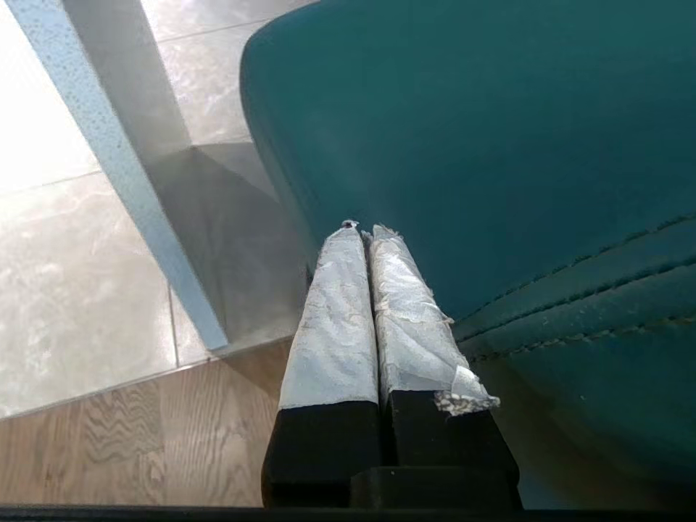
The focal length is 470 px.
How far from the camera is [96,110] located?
42.9 cm

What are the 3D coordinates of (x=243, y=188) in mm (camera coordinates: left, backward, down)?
(263, -1169, -181)

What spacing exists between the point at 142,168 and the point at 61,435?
0.566 metres

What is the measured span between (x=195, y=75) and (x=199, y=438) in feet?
3.828

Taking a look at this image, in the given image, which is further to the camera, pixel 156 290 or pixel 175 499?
pixel 156 290

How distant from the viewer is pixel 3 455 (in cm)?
75.6

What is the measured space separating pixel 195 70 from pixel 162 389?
1.090 meters

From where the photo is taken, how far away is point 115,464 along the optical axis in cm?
75.8

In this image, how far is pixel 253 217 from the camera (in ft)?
3.643

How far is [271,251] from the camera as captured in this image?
1.046m

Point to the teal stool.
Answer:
[508,146]

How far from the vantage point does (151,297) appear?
3.160ft

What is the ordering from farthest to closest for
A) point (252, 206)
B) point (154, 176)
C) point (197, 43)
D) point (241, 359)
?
point (197, 43), point (252, 206), point (241, 359), point (154, 176)

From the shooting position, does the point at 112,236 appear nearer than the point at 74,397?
No

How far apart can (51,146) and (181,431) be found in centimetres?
94.5

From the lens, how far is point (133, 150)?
0.478 meters

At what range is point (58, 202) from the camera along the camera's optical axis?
1.130 m

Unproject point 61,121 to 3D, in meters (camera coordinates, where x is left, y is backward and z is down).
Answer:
(0.845, -1.332, -0.411)
